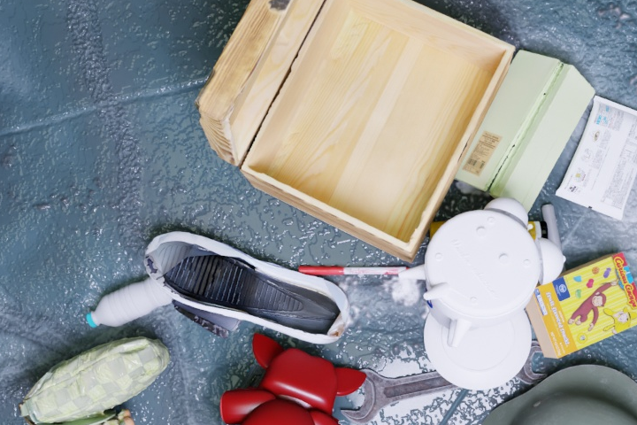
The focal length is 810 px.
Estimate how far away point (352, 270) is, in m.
1.04
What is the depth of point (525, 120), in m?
0.98
